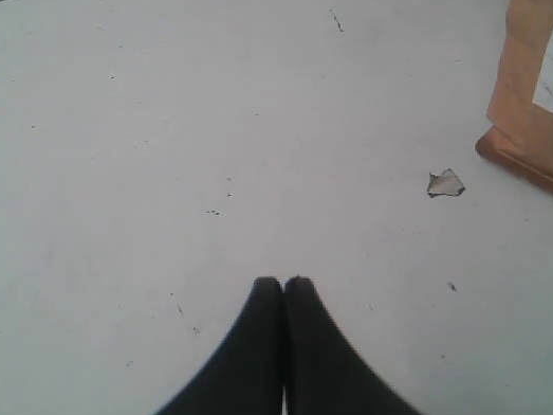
### distance camera pixel (157, 271)
Measure in mm.
311

### Which is closer: pixel (206, 5), pixel (502, 73)?
pixel (502, 73)

### Tell me: pixel (76, 31) or pixel (259, 68), which is nearer the camera?
pixel (259, 68)

### Work out how far pixel (87, 341) is from pixel (76, 31). Measure in mm.
393

### Say the depth of pixel (87, 341). Measure in mm.
288

### Could you estimate how far pixel (180, 162) is from the camera, in mm?
374

